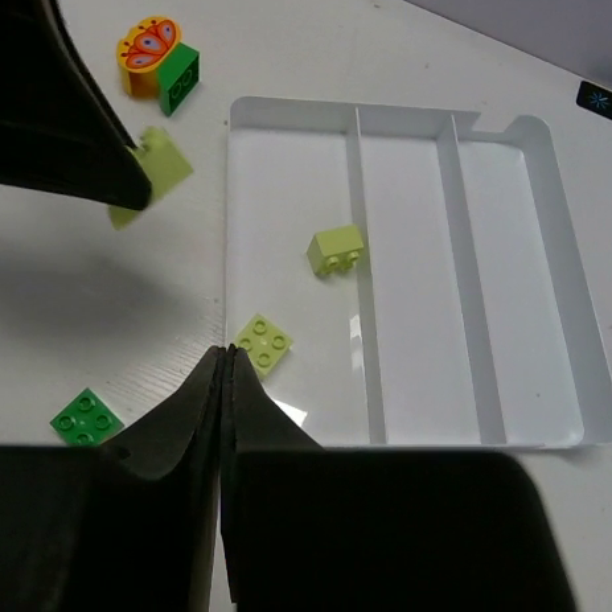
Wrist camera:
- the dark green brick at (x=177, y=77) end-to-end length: 0.051 m
